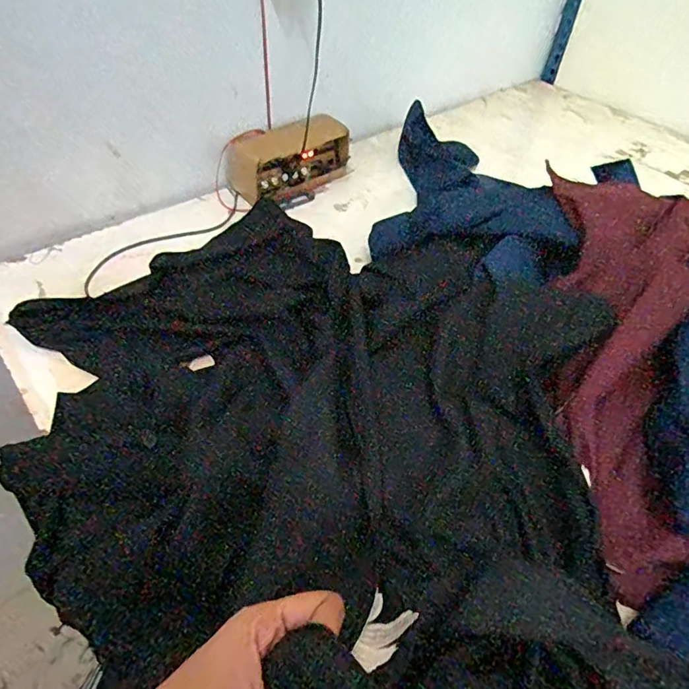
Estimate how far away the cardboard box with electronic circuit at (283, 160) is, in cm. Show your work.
Edges: (226, 180), (349, 142)
Physical size: about 19.9 cm
Size in the image = sqrt((349 - 226)^2 + (180 - 142)^2) = 129 px
Focal length: about 500 px
Depth = focal length * physical size / size in the image = 500 * 19.9 / 129 = 77.1 cm
